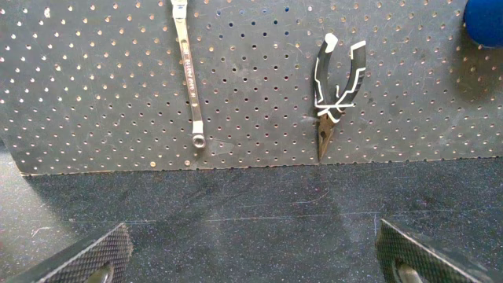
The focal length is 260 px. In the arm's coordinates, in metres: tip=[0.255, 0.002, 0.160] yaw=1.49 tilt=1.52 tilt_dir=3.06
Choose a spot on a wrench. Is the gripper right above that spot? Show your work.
Wrench: at (189, 75)
Where the gripper would land: below the picture
Error right in the picture ≈ -0.085 m
Error up in the picture ≈ 0.236 m
Picture right, in the arm's axes = (cos(yaw), sin(yaw)) = (cos(1.49), sin(1.49)) = (0.081, 0.997)
Picture up, in the arm's axes = (-sin(yaw), cos(yaw)) = (-0.997, 0.081)
Move = error right × picture right + error up × picture up = -0.085 × (0.081, 0.997) + 0.236 × (-0.997, 0.081) = (-0.242, -0.066) m
New position = tip + move = (0.255, 0.002) + (-0.242, -0.066) = (0.013, -0.064) m
Length of the move = √((-0.242)² + (-0.066)²) = 0.251 m
Lined up (within 0.02 m)? 0.251 ≥ 0.02, so no
